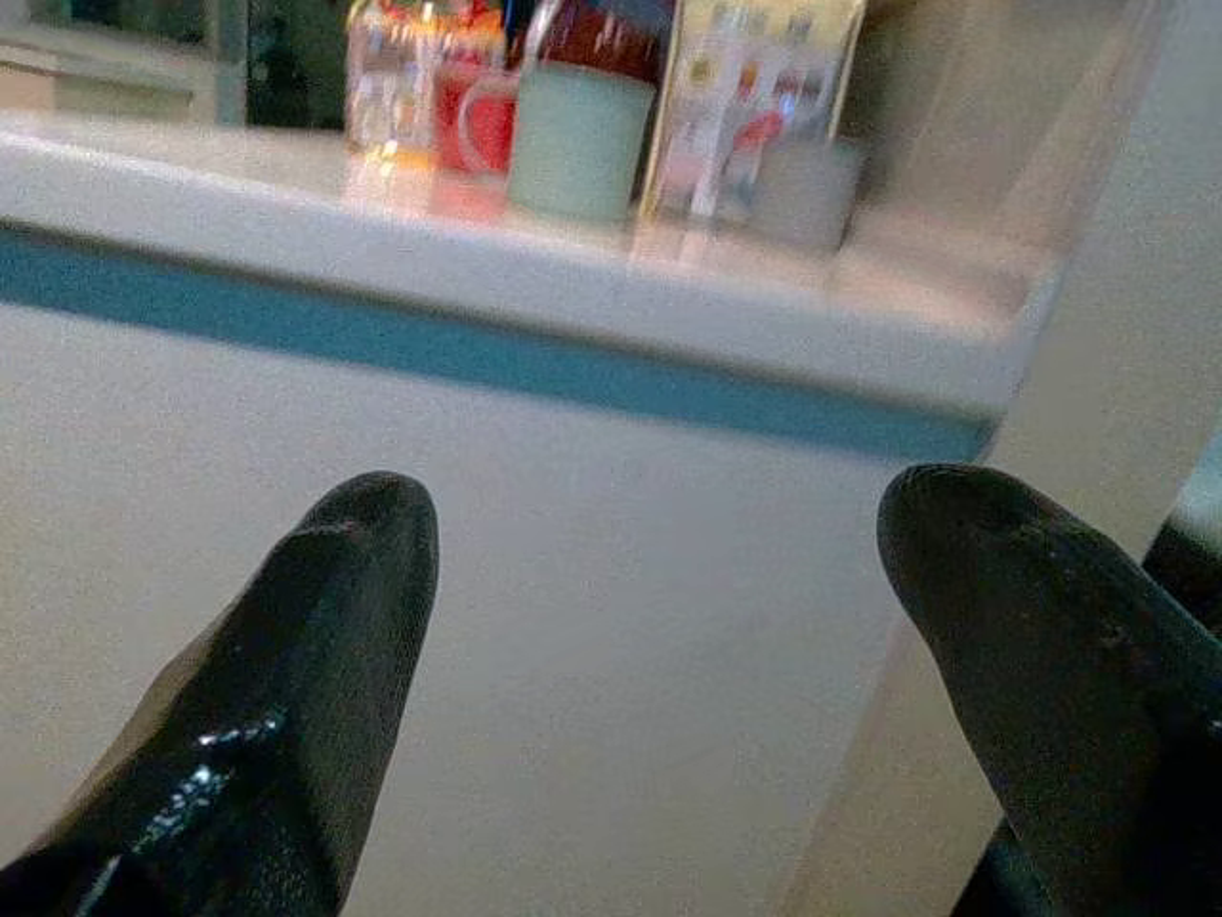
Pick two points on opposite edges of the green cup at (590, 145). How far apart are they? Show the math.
True size ~ 8.2 cm
Endpoints: (514, 128), (639, 156)
Size in the image = sqrt((639 - 514)**2 + (156 - 128)**2) = 128 px
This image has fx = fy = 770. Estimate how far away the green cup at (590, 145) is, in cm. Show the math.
Distance = focal length * true size / size in the image = 770 * 8.2 / 128 = 49.3 cm
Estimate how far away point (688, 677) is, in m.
0.448
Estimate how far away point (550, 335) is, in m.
0.363
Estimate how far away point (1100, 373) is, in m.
0.354
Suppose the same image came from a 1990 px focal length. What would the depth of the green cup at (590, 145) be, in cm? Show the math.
Distance = focal length * true size / size in the image = 1990 * 8.2 / 128 = 127.5 cm
